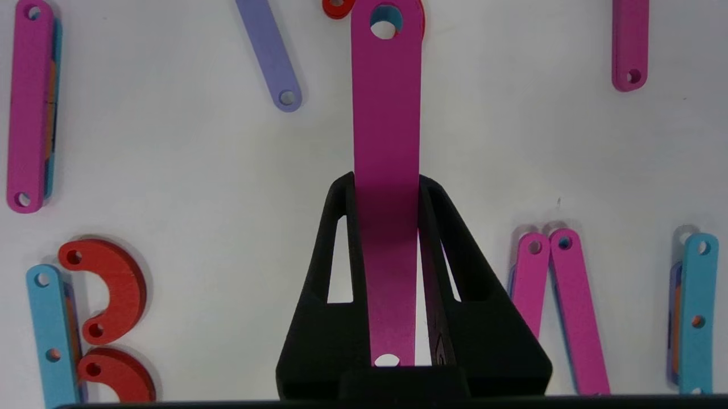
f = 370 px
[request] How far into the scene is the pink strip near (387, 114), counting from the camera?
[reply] around 0.114 m
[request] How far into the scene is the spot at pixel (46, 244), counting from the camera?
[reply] around 0.243 m
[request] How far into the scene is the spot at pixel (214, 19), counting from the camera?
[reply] around 0.231 m
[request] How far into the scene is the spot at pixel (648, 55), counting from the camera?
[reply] around 0.229 m
